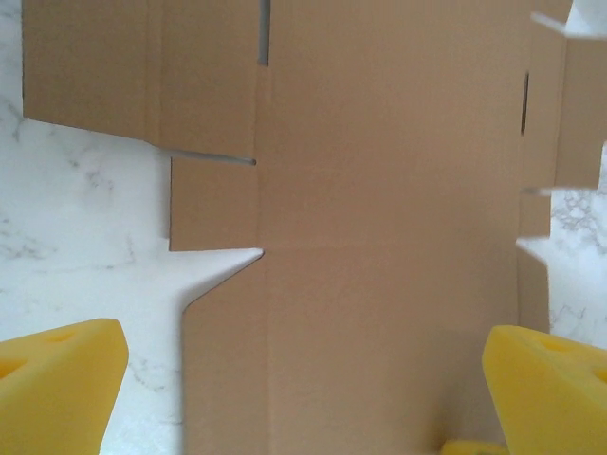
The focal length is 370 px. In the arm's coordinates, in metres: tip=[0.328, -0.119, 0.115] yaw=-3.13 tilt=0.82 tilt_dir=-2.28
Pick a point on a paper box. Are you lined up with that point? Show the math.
Paper box: at (380, 190)
Going straight down, the gripper lands at: (184, 296)
Gap right in the image ≈ 0.132 m
Gap up in the image ≈ 0.064 m
Image right, in the arm's axes = (cos(yaw), sin(yaw)) = (cos(-3.13), sin(-3.13)) = (-1.000, -0.012)
Image up, in the arm's axes = (-sin(yaw), cos(yaw)) = (0.012, -1.000)
Move = gap right · image right + gap up · image up = 0.132 · (-1.000, -0.012) + 0.064 · (0.012, -1.000) = (-0.131, -0.066) m
Goal = tip + move = (0.328, -0.119) + (-0.131, -0.066) = (0.197, -0.185) m
Length of the move = √((-0.131)² + (-0.066)²) = 0.147 m
Lined up (within 0.02 m)? 0.147 ≥ 0.02, so no
